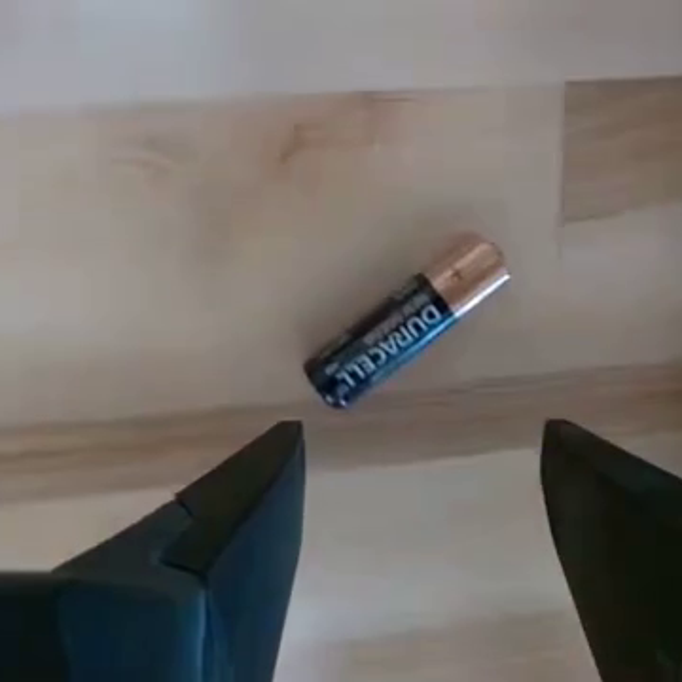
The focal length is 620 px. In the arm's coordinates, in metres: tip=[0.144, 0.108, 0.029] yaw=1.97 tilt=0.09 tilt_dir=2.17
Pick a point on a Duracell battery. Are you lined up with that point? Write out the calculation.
Duracell battery: at (442, 292)
Where the gripper would land: (390, 379)
Gap right in the image ≈ 0.012 m
Gap up in the image ≈ 0.020 m
Image right, in the arm's axes = (cos(yaw), sin(yaw)) = (cos(1.97), sin(1.97)) = (-0.389, 0.921)
Image up, in the arm's axes = (-sin(yaw), cos(yaw)) = (-0.921, -0.389)
Move = gap right · image right + gap up · image up = 0.012 · (-0.389, 0.921) + 0.020 · (-0.921, -0.389) = (-0.023, 0.003) m
New position = tip + move = (0.144, 0.108) + (-0.023, 0.003) = (0.121, 0.111) m
Distance to move = √((-0.023)² + 0.003²) = 0.023 m
Lined up (within 0.02 m)? 0.023 ≥ 0.02, so no
